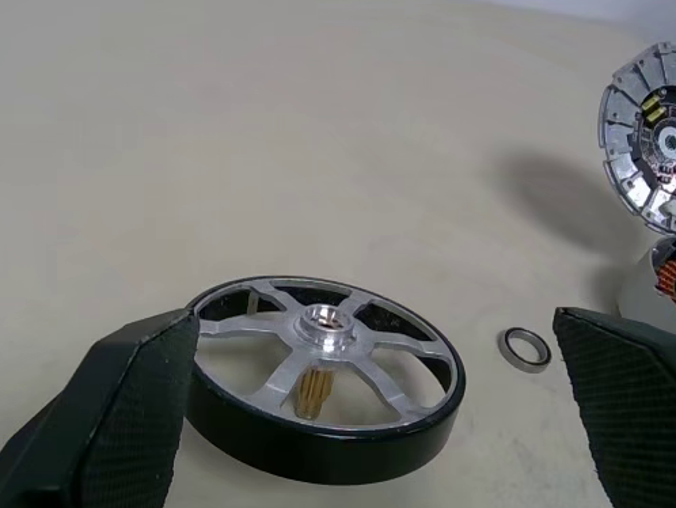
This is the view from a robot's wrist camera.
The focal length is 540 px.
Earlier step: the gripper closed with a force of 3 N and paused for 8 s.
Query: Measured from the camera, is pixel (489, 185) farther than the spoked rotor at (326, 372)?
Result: Yes
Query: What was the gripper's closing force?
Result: The closing force was 3 N.
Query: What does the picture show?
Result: Two black gripper fingers are over a pale surface with a black-rimmed, spoked metal wheel-like part, a small ring, and part of a round metal assembly at the right edge.
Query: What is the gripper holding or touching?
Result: The gripper doesn't appear to be holding anything, though its left finger is right beside or touching the spoked part.
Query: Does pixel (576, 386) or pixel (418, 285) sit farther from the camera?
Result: pixel (418, 285)
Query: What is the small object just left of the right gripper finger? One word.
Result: Ring
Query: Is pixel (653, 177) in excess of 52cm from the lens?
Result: No
